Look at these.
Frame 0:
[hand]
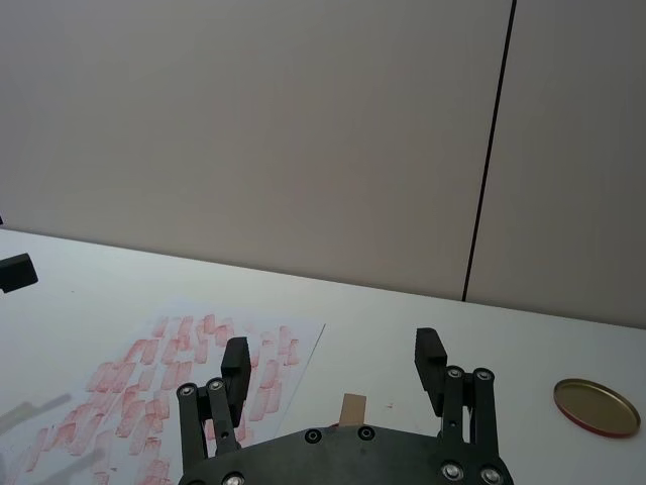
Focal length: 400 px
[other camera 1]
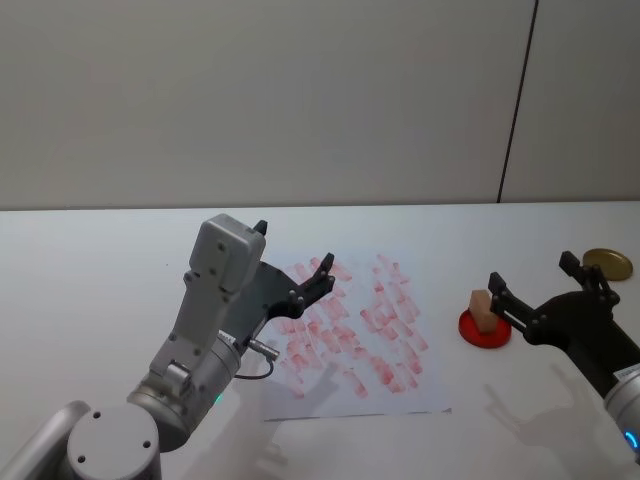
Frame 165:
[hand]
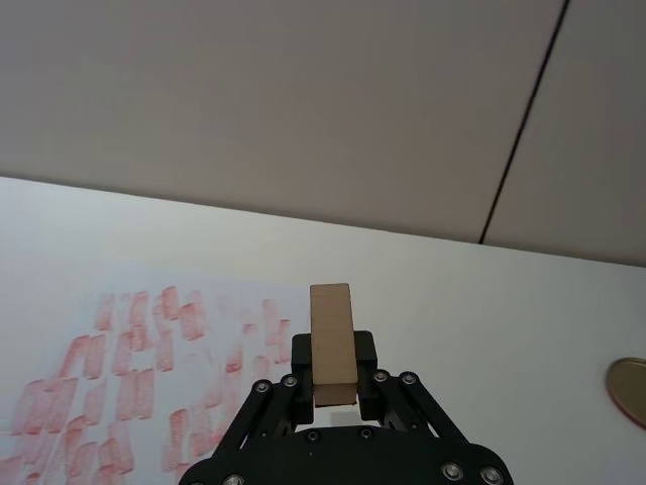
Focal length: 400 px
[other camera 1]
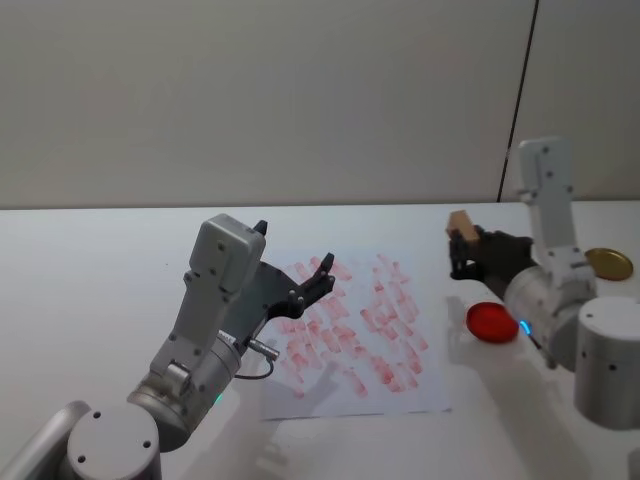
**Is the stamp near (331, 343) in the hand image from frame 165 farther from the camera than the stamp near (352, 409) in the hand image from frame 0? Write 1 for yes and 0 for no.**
0

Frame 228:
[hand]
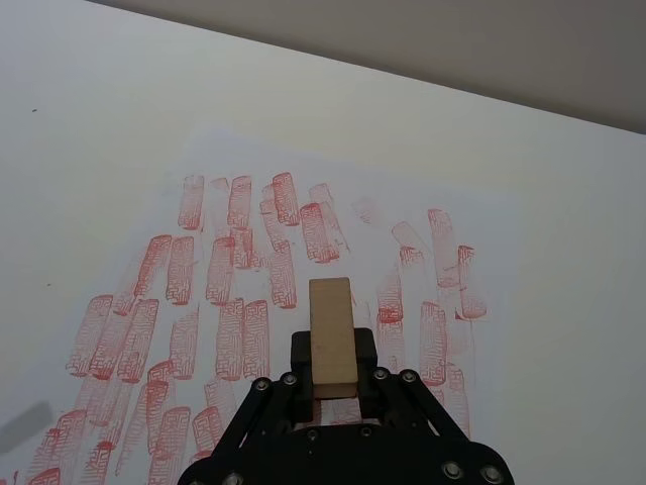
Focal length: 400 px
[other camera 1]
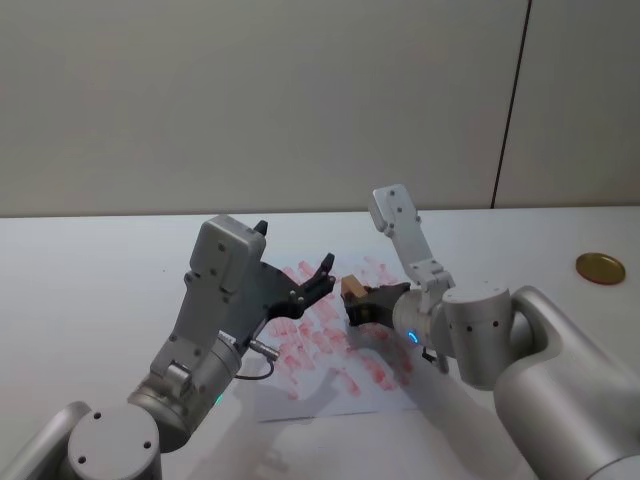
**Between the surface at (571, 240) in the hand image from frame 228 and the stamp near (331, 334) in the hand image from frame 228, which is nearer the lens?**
the stamp near (331, 334) in the hand image from frame 228

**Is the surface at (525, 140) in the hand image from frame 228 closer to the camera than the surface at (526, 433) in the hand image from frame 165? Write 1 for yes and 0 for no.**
1

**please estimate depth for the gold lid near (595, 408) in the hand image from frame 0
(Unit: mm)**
367 mm

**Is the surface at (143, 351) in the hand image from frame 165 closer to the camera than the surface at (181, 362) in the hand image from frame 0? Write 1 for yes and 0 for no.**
1

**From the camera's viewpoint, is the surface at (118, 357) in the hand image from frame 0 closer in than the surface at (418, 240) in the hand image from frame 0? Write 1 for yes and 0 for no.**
1

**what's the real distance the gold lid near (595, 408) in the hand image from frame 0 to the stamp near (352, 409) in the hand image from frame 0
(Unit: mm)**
241 mm

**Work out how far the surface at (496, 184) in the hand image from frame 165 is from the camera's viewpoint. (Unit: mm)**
387 mm

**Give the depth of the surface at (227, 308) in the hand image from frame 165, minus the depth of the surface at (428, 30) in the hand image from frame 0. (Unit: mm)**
-63 mm

